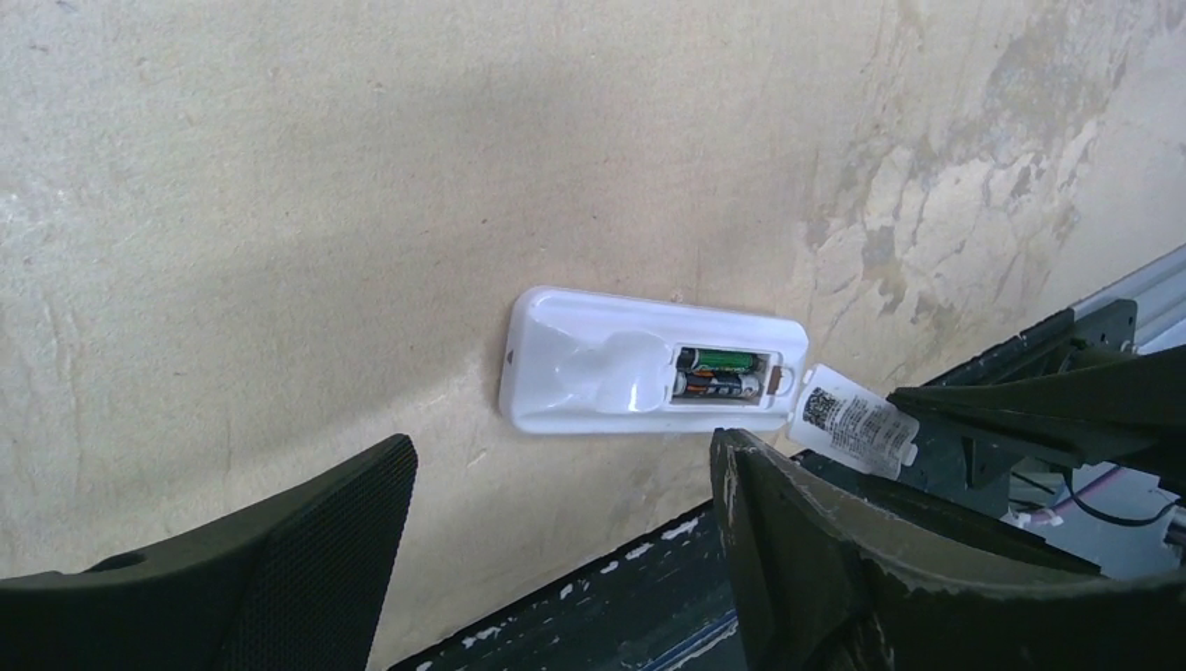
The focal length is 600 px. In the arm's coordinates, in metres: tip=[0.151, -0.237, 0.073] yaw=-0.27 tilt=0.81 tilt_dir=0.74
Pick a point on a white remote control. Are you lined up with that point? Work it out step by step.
White remote control: pixel (596, 371)
Going straight down, the gripper lands at: (483, 380)
Gap right in the picture ≈ 0.032 m
Gap up in the picture ≈ 0.005 m
Picture right, in the arm's axes = (cos(yaw), sin(yaw)) = (cos(-0.27), sin(-0.27)) = (0.964, -0.267)
Picture up, in the arm's axes = (-sin(yaw), cos(yaw)) = (0.267, 0.964)
Move = gap right × picture right + gap up × picture up = 0.032 × (0.964, -0.267) + 0.005 × (0.267, 0.964) = (0.032, -0.004) m
New position = tip + move = (0.151, -0.237) + (0.032, -0.004) = (0.183, -0.241) m
Distance to move = √(0.032² + (-0.004)²) = 0.032 m
Lined up (within 0.02 m)? 0.032 ≥ 0.02, so no
